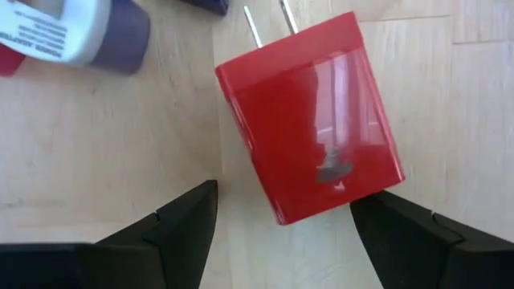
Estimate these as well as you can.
Query: How far to the side of the end effector does the red plastic plug-in charger block @ (309, 128) lie (millimeters)? A rough figure will do. Reply in plain English.
Result: Lining my fingers up with the red plastic plug-in charger block @ (309, 128) takes a sideways move of 3 millimeters to the right.
